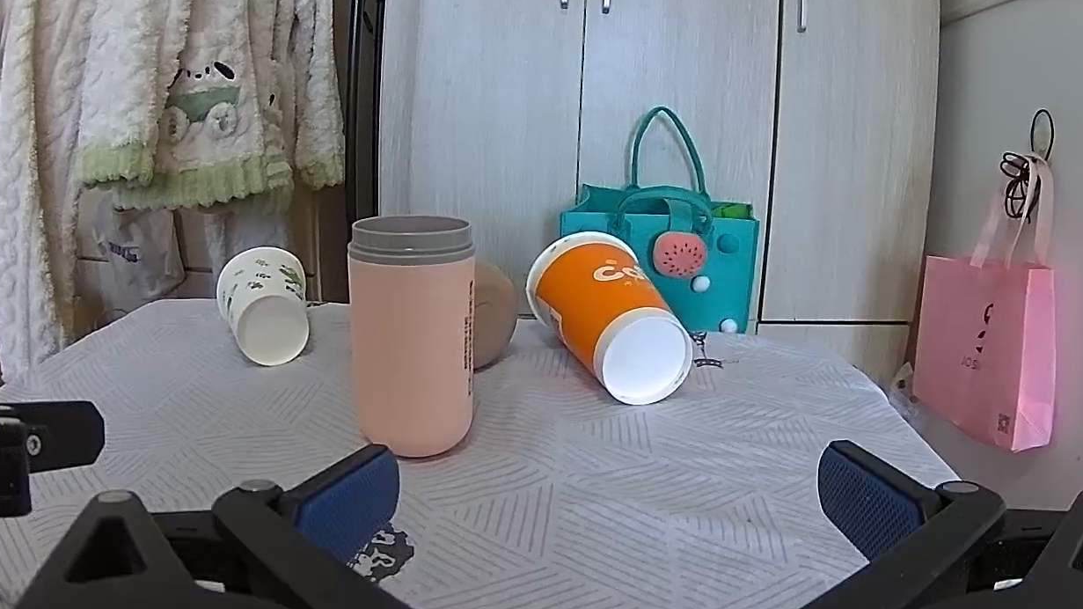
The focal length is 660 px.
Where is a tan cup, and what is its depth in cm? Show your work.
Pixel: (494, 326)
Edge pixels: (494, 362), (497, 266)
Span in pixels = sqrt((497 - 494)**2 + (362 - 266)**2) = 96 px
Actual span ~ 6.4 cm
Distance from the camera = focal length * actual span / span in pixels = 660 * 6.4 / 96 = 44.0 cm
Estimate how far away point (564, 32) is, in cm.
105.4
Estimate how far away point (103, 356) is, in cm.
37.3
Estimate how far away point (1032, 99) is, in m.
0.853
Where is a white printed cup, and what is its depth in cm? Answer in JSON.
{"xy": [263, 308], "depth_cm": 38.9}
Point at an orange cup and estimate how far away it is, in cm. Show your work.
Pixel: (612, 317)
Edge pixels: (571, 354), (651, 281)
Span in pixels = sqrt((651 - 571)**2 + (354 - 281)**2) = 108 px
Actual span ~ 6.9 cm
Distance from the camera = focal length * actual span / span in pixels = 660 * 6.9 / 108 = 42.2 cm
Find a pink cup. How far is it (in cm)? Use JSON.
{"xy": [413, 335], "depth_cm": 28.6}
